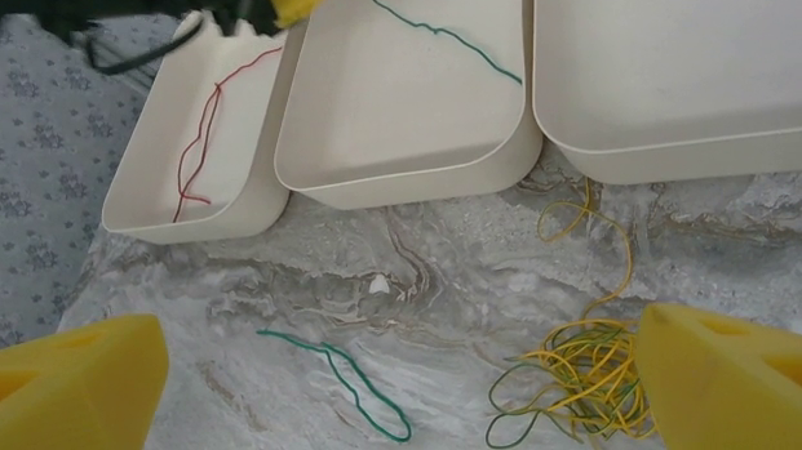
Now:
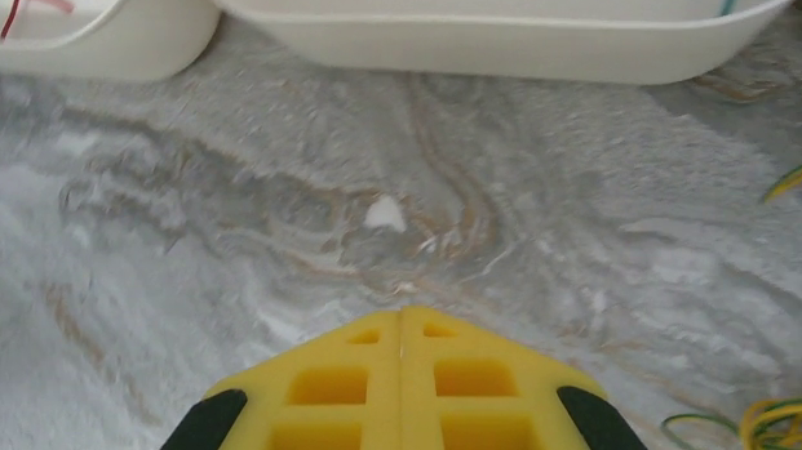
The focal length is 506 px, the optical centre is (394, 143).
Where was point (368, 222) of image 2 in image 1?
[371, 291]
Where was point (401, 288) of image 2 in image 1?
[388, 323]
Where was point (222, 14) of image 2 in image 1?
[290, 192]
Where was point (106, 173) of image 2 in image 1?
[232, 292]
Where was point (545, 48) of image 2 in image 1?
[428, 183]
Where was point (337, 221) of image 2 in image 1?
[355, 293]
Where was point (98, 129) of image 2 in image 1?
[226, 267]
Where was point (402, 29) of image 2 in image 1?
[363, 185]
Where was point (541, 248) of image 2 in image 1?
[455, 287]
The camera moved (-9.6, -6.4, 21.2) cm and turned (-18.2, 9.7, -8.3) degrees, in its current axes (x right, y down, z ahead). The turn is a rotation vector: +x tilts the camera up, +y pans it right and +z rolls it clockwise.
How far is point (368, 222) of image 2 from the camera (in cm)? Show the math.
In image 1: (371, 291)
Lens distortion: small
Without the rotation = (371, 291) rotated by (18.2, -9.7, 8.3) degrees = (276, 117)
Parallax in y = 117 - 222 = -105 px
Pixels from centre = 117 - 143 = -26 px
Depth = (focal length × move down - pixels from centre × move ahead) / parallax = (506 × (-6.4) - (-26) × 21.2) / (-105) = (-3238.4 - (-551.2)) / (-105) = -2687.2 / (-105) = 25.6 cm
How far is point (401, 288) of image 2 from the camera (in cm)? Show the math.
In image 1: (388, 323)
Lens distortion: small
Without the rotation = (388, 323) rotated by (18.2, -9.7, 8.3) degrees = (290, 148)
Parallax in y = 148 - 288 = -140 px
Pixels from centre = 148 - 143 = 5 px
Depth = (focal length × move down - pixels from centre × move ahead) / parallax = (506 × (-6.4) - 5 × 21.2) / (-140) = (-3238.4 - 106) / (-140) = -3344.4 / (-140) = 23.9 cm
